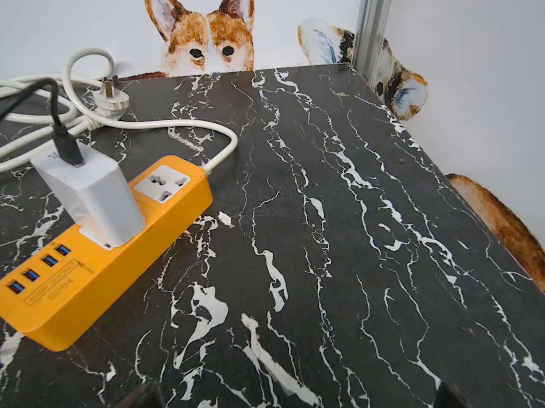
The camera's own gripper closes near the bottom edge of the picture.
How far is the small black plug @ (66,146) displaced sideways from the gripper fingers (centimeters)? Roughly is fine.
14 centimetres to the left
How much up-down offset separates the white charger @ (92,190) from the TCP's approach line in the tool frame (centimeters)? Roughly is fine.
4 centimetres up
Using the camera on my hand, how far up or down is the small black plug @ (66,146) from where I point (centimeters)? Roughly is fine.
6 centimetres up
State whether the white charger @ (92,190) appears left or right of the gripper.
left
